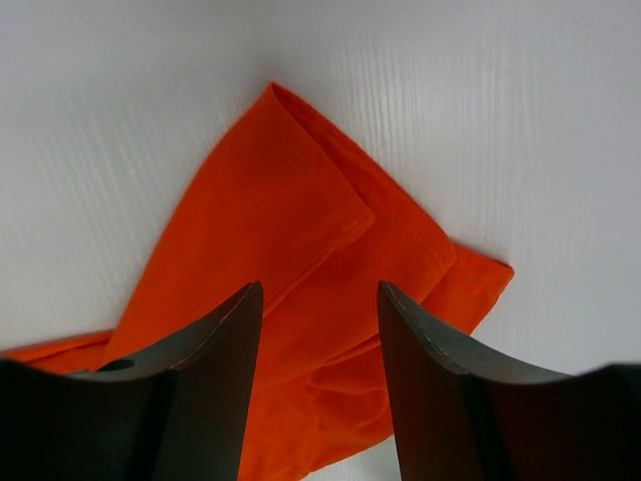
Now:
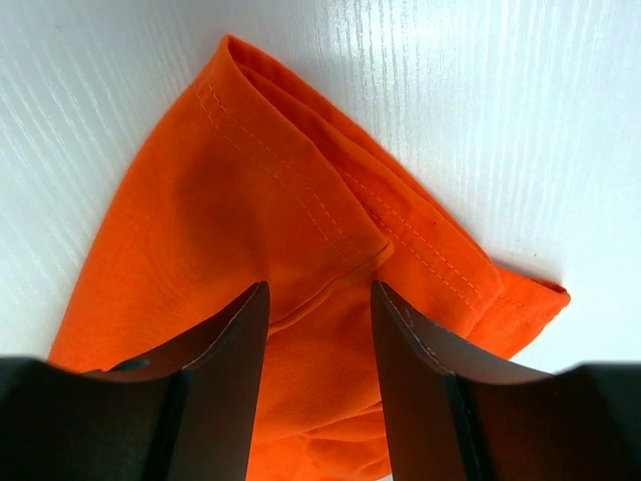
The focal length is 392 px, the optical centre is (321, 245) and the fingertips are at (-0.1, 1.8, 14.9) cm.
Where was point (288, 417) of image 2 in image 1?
[297, 357]
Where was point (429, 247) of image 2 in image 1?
[401, 221]
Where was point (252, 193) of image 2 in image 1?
[281, 184]
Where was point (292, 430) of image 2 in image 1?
[299, 371]
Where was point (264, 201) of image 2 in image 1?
[289, 189]
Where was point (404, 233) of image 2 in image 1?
[383, 212]
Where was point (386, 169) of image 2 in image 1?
[370, 167]
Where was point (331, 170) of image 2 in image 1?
[334, 167]
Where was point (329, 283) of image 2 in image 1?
[330, 245]
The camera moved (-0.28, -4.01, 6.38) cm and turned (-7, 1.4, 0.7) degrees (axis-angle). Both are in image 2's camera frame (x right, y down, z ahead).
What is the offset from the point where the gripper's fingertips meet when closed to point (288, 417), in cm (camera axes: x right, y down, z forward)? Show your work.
Match in image 1: (297, 357)
Lens distortion: small
Without the rotation = (297, 357) rotated by (7, -1.4, -0.7) degrees = (289, 307)
Disparity in y = 307 - 417 = -110 px
Pixels from centre = 307 - 245 = 62 px
Depth = (focal length · move down - pixels from centre · move ahead) / disparity = (392 · (-4.01) - 62 · 6.38) / (-110) = (-1571.92 - 395.56) / (-110) = -1967.48 / (-110) = 17.9 cm
Right of the camera = (x - centre x) · depth / focal length = (288 - 321) · 17.9 / 392 = -1.5 cm
Down from the camera = (y - centre y) · depth / focal length = (417 - 245) · 17.9 / 392 = 7.9 cm
Offset = (right, down, depth) - fingertips = (-1.5, 7.9, 17.9) - (-0.1, 1.8, 14.9) = (-1.4, 6.1, 3.0) cm
Between the fingers? no
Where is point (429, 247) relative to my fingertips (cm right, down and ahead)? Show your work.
Match in image 1: (401, 221)
Lens distortion: small
Without the rotation = (401, 221) rotated by (7, -1.4, -0.7) degrees = (392, 172)
Disparity in y = 172 - 247 = -75 px
Pixels from centre = 172 - 245 = -73 px
Depth = (focal length · move down - pixels from centre · move ahead) / disparity = (392 · (-4.01) - (-73) · 6.38) / (-75) = (-1571.92 - (-465.74)) / (-75) = -1106.18 / (-75) = 14.7 cm
Right of the camera = (x - centre x) · depth / focal length = (429 - 321) · 14.7 / 392 = 4.0 cm
Down from the camera = (y - centre y) · depth / focal length = (247 - 245) · 14.7 / 392 = 0.1 cm
Offset = (right, down, depth) - fingertips = (4.0, 0.1, 14.7) - (-0.1, 1.8, 14.9) = (4.1, -1.7, -0.2) cm
Between the fingers? maybe
